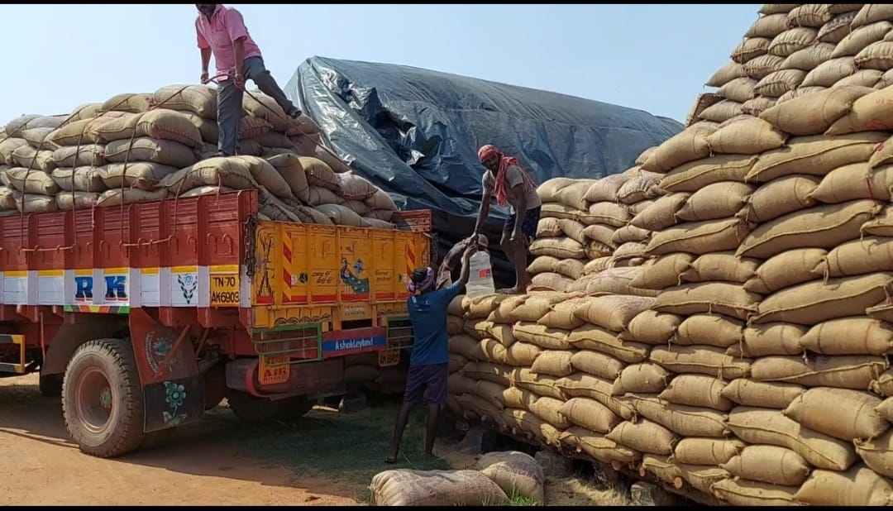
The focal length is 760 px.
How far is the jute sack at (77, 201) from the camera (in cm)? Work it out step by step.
Edge pixels: (55, 200), (97, 200)
Real span ≈ 35.6 cm
Span in the image = 97 - 55 = 42 px
Depth = focal length * real span / span in the image = 760 * 35.6 / 42 = 644.2 cm
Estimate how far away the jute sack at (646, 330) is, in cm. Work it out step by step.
Edge pixels: (619, 336), (681, 319)
Real span ≈ 38.1 cm
Span in the image = sqrt((681 - 619)^2 + (336 - 319)^2) = 64 px
Depth = focal length * real span / span in the image = 760 * 38.1 / 64 = 452.4 cm
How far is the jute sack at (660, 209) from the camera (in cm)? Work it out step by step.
Edge pixels: (638, 227), (690, 194)
Real span ≈ 37.5 cm
Span in the image = sqrt((690 - 638)^2 + (227 - 194)^2) = 62 px
Depth = focal length * real span / span in the image = 760 * 37.5 / 62 = 459.7 cm
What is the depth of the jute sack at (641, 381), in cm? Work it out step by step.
Edge pixels: (615, 380), (670, 377)
Real span ≈ 32.7 cm
Span in the image = sqrt((670 - 615)^2 + (380 - 377)^2) = 55 px
Depth = focal length * real span / span in the image = 760 * 32.7 / 55 = 451.9 cm
